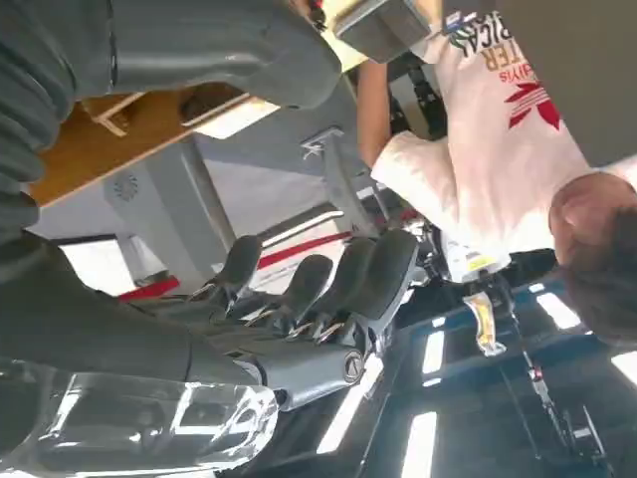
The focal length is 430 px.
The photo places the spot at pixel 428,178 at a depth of 76.2 cm.
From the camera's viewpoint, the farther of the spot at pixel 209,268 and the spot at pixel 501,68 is the spot at pixel 209,268.
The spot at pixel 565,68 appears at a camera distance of 26.4 cm.
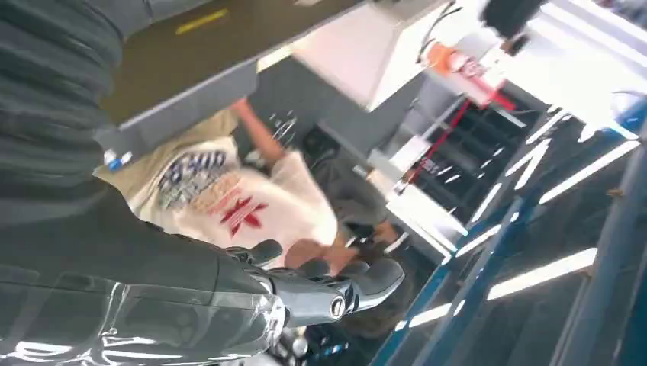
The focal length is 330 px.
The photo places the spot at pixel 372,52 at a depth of 64.5 cm.
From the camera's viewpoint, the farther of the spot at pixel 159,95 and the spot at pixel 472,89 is the spot at pixel 472,89.
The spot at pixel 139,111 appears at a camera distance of 29.3 cm.
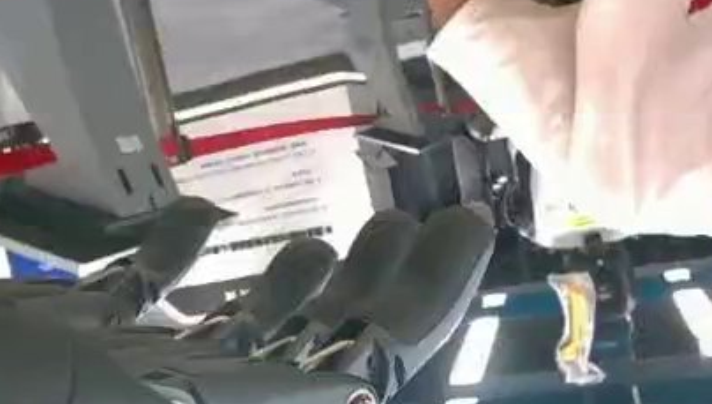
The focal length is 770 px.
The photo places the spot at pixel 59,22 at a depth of 126.8 cm.
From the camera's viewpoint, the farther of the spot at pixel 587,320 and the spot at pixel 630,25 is the spot at pixel 587,320.
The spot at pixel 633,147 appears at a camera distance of 71.8 cm.
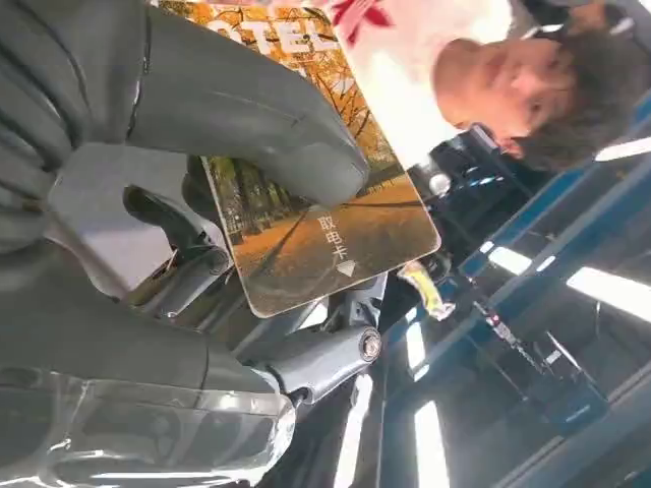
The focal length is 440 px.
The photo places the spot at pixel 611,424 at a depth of 187.6 cm.
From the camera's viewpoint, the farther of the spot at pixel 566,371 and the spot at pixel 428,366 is the spot at pixel 428,366.
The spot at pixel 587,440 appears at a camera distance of 190.1 cm.
